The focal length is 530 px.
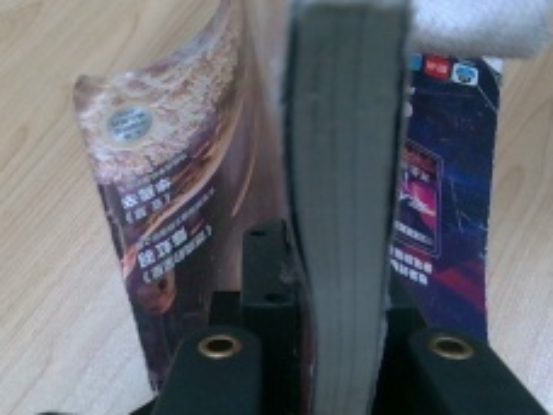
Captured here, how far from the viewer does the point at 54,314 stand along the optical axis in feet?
0.71

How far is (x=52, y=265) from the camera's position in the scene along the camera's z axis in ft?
0.75

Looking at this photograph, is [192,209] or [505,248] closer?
[192,209]

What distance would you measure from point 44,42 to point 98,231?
137 millimetres

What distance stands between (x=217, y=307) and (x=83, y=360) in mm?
139

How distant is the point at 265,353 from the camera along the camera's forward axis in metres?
0.08

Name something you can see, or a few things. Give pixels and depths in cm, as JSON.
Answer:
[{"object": "cover", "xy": [183, 171], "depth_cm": 17.0}]

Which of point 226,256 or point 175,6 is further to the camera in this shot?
point 175,6

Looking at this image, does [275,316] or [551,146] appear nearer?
[275,316]

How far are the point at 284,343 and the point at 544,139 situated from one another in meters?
0.23

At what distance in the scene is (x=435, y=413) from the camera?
0.212ft

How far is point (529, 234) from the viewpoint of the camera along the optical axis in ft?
0.77

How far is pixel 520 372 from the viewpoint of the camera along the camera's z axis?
0.670 ft

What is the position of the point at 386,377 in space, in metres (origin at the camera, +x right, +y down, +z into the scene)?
(0.017, 0.026, 0.079)

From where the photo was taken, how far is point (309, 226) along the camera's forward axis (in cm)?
5.5

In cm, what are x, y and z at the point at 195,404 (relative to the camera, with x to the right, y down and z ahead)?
(-1.0, 2.3, 6.1)

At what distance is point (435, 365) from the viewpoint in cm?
7.1

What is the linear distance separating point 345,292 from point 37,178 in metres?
0.23
